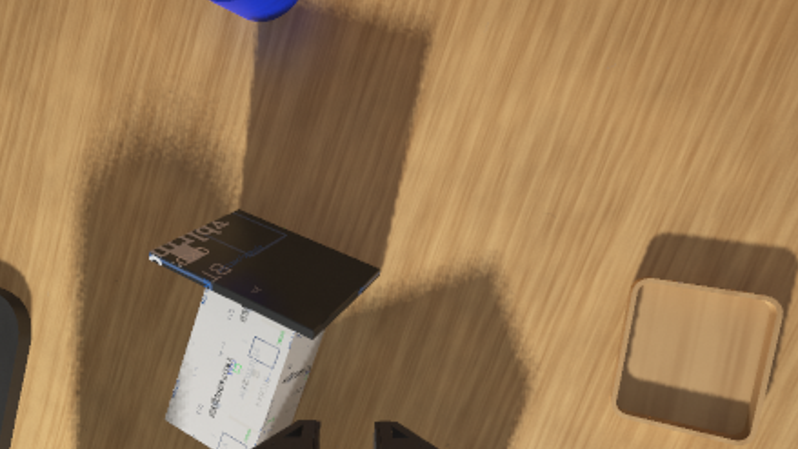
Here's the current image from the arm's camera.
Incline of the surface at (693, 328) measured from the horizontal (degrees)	0
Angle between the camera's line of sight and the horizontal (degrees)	73
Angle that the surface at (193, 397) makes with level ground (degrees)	0
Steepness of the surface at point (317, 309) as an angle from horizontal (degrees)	68
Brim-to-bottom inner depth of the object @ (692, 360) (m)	0.008
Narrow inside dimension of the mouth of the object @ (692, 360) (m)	0.055
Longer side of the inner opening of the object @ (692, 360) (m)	0.064
